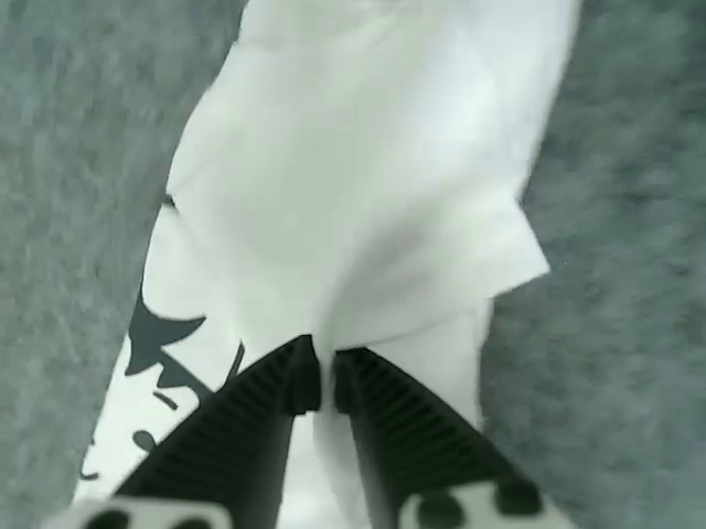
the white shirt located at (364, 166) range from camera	15.3 centimeters
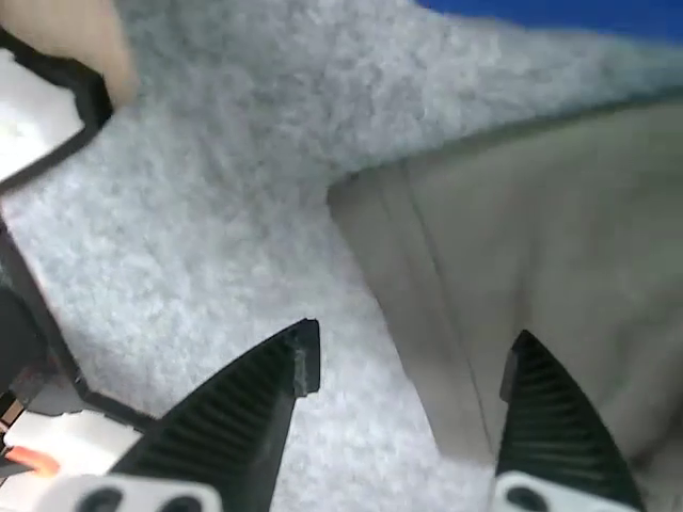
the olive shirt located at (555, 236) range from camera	12.0 centimeters
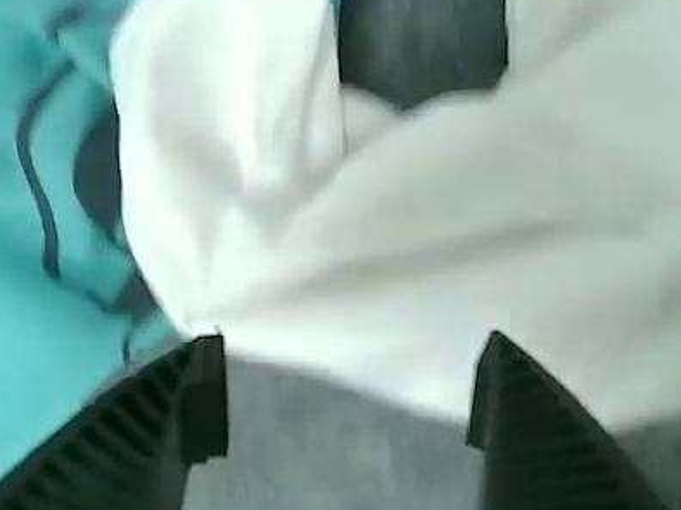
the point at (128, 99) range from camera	17.7 centimeters
